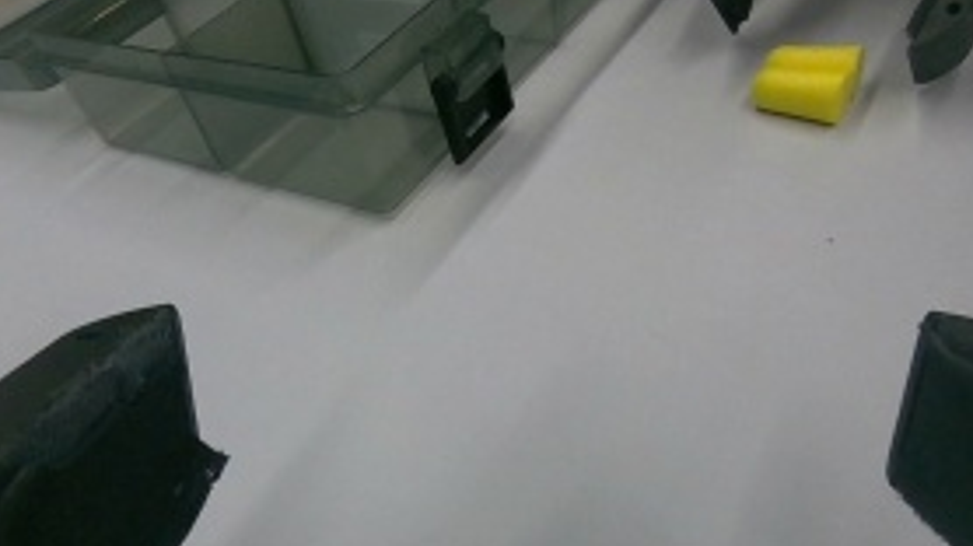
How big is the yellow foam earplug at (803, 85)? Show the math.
Actual span ≈ 2.5 cm
Endpoints: (754, 85), (855, 85)
Apparent span = 855 - 754 = 101 px
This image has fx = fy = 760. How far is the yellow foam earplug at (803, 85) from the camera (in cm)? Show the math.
Depth = focal length × actual span / apparent span = 760 × 2.5 / 101 = 18.8 cm
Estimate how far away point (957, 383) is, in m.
0.076
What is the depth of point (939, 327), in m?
0.081
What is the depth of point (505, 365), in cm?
16.4
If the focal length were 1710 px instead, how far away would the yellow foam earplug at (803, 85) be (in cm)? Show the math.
Depth = focal length × actual span / apparent span = 1710 × 2.5 / 101 = 42.3 cm
